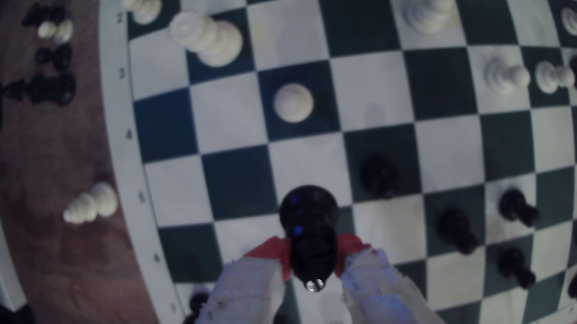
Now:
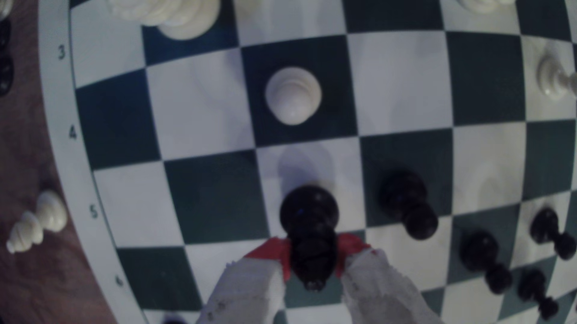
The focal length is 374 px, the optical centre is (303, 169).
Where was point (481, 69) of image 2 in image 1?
[434, 76]
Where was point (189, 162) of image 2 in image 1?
[220, 155]
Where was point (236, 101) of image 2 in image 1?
[254, 109]
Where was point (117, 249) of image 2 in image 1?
[158, 228]
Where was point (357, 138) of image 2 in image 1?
[341, 133]
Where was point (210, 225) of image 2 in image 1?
[234, 204]
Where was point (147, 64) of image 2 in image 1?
[190, 83]
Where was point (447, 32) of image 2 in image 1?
[404, 52]
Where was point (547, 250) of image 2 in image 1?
[519, 227]
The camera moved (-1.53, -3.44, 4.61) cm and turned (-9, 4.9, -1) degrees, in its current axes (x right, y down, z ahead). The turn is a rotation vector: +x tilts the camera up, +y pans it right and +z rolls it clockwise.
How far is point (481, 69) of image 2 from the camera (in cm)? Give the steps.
Match in image 1: (434, 76)
Lens distortion: too large to triangulate
Depth by eye ≈ 12.1 cm
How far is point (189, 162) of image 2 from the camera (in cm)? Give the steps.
Match in image 1: (220, 155)
Lens distortion: small
Without the rotation = (220, 155) rotated by (9, -4.9, 1) degrees = (184, 92)
Shift in y = 92 - 162 = -70 px
Pixels from centre = 92 - 169 = -77 px
Depth = (focal length · move down - pixels from centre · move ahead) / shift = (374 · (-3.44) - (-77) · 4.61) / (-70) = (-1286.56 - (-354.97)) / (-70) = -931.59 / (-70) = 13.3 cm
